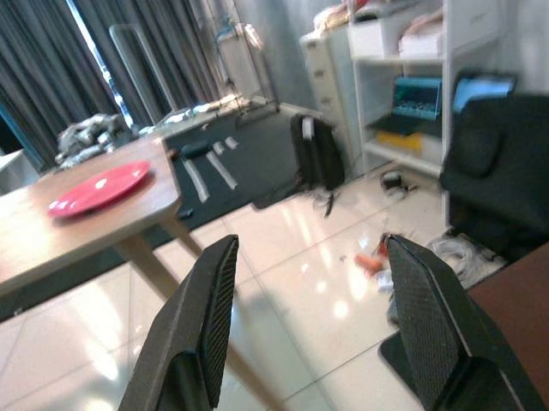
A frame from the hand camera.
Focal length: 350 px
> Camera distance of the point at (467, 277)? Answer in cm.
103.9
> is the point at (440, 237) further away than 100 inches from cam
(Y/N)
N
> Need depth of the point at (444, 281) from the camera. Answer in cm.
8.2
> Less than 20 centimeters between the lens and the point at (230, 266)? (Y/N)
Y
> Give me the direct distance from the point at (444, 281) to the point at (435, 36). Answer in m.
1.272
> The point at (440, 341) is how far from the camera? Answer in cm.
7.4
